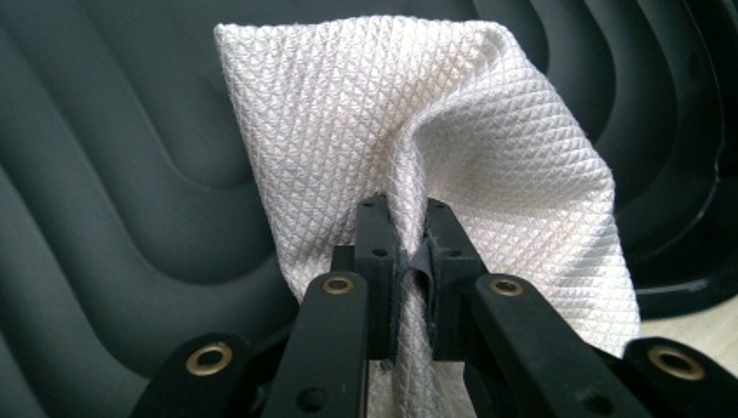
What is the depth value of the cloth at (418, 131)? It's roughly 101 millimeters from the lens.
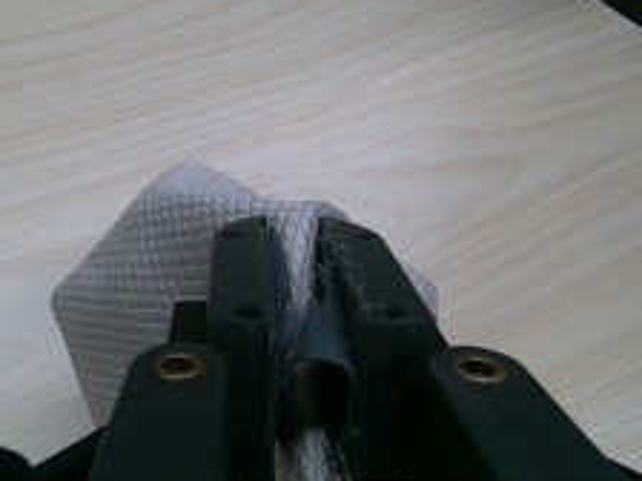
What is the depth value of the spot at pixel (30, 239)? It's roughly 211 millimeters from the lens.
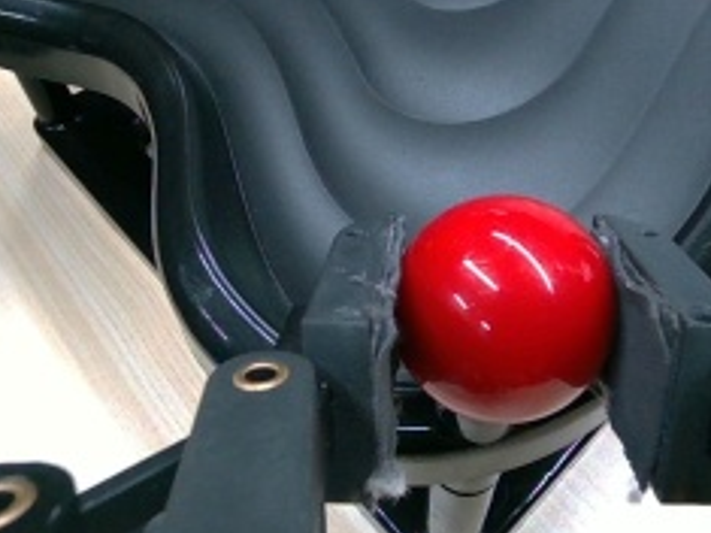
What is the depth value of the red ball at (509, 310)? It's roughly 84 millimeters from the lens.
